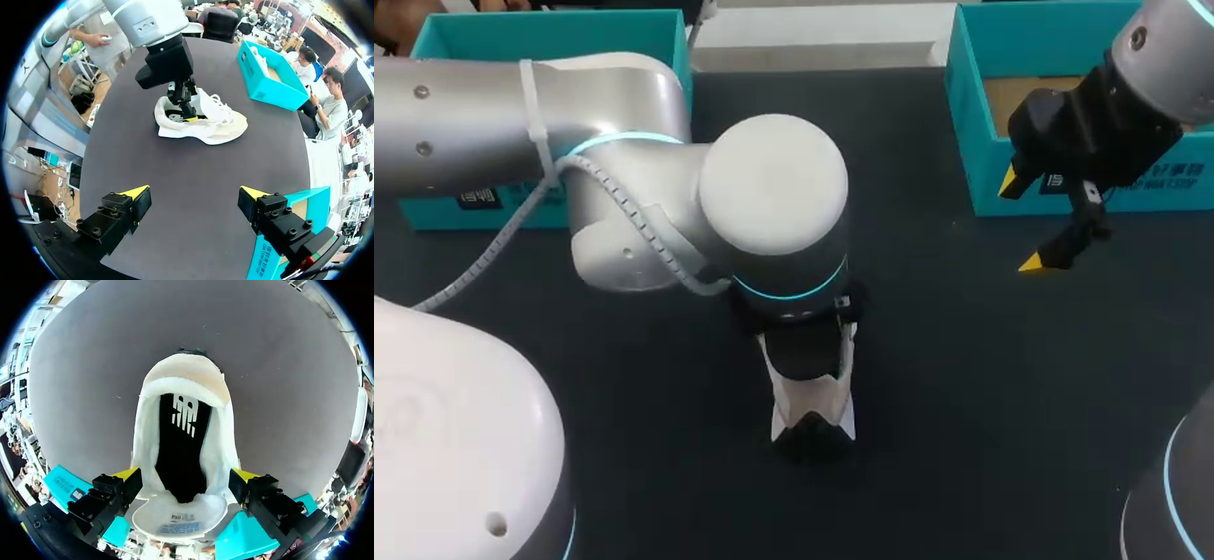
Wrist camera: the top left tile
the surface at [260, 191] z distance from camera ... 0.347 m
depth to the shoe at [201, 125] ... 0.312 m
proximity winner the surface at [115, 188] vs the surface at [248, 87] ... the surface at [115, 188]
